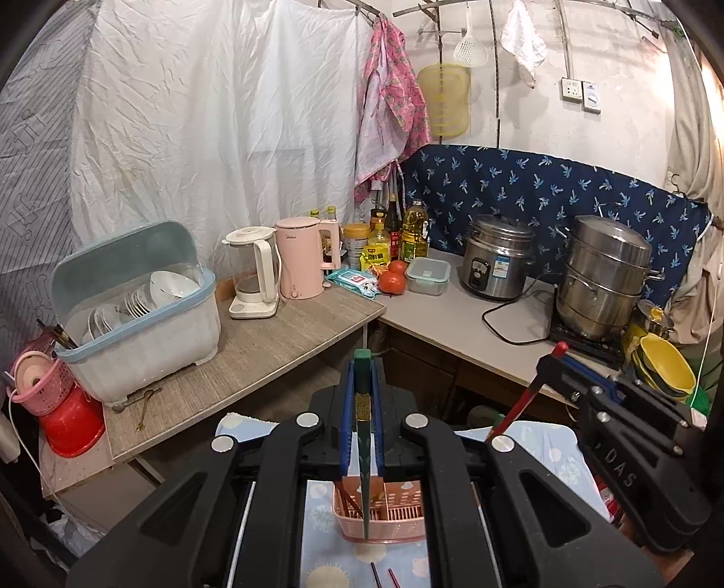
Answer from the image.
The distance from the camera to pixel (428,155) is 113.2 centimetres.
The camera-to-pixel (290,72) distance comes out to 71.1 centimetres.
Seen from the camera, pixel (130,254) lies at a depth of 47.9 centimetres.
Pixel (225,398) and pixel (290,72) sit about 99.7 centimetres from each other.
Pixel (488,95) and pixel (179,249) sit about 130.9 centimetres from each other.
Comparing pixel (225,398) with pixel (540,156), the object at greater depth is pixel (540,156).
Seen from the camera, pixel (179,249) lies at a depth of 56.7 centimetres.
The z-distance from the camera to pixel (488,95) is 90.6 centimetres.
